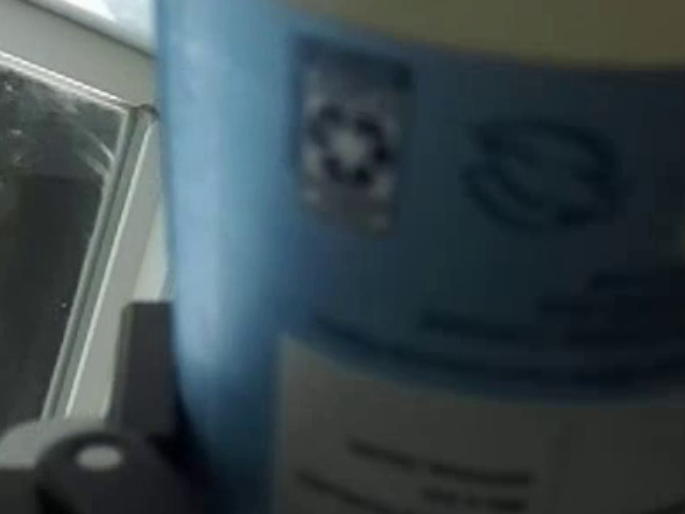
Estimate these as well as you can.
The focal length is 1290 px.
Tell me which of the spot at pixel <671, 118> and the spot at pixel <111, 213> is more distant from the lens. -> the spot at pixel <111, 213>
Tell me which of the spot at pixel <310, 41> and the spot at pixel <25, 379> is more distant from the lens. -> the spot at pixel <25, 379>
Tell me which of the spot at pixel <539, 372> and the spot at pixel <51, 217> is more distant from the lens. -> the spot at pixel <51, 217>
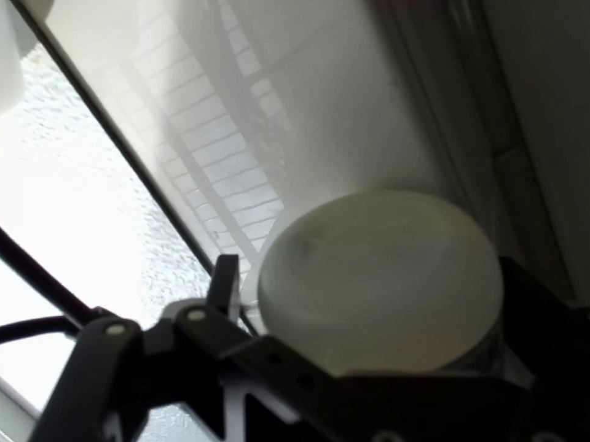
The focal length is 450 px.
Tell me which of the spot at pixel <413, 173> and the spot at pixel <367, 21> is more distant from the lens. -> the spot at pixel <413, 173>
Tell me which of the spot at pixel <376, 169> and the spot at pixel <405, 248> is more distant from the lens. -> the spot at pixel <376, 169>
Tell me which of the spot at pixel <473, 72> and the spot at pixel <323, 220> is more distant from the lens. -> the spot at pixel <473, 72>
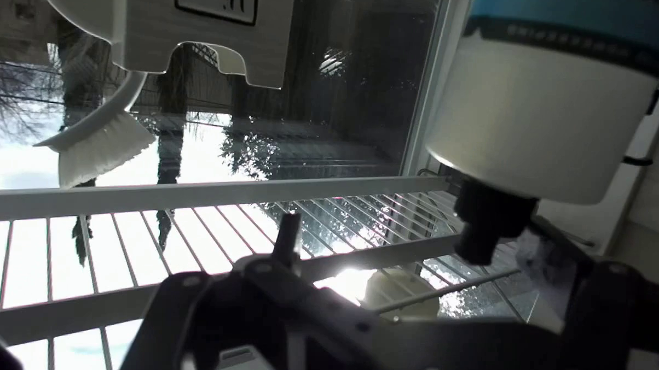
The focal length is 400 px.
Tell me which of the spot at pixel <594, 232> and the spot at pixel <570, 162> is more distant from the lens. -> the spot at pixel <594, 232>
Tell me which of the spot at pixel <184, 298> and the spot at pixel <560, 153> is more distant from the lens. -> the spot at pixel <560, 153>
Tell me which of the spot at pixel <632, 259> and the spot at pixel <379, 76> is more distant from the lens. -> the spot at pixel <379, 76>
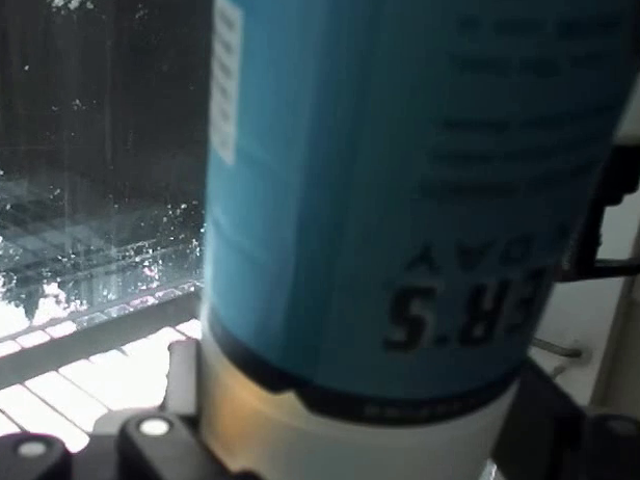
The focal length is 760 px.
Tell me which of the spot at pixel <355, 390> and the spot at pixel <342, 120> is more distant from the lens. -> the spot at pixel <355, 390>
Tell me which of the spot at pixel <624, 80> and the spot at pixel <40, 368> is more distant from the lens. -> the spot at pixel <40, 368>
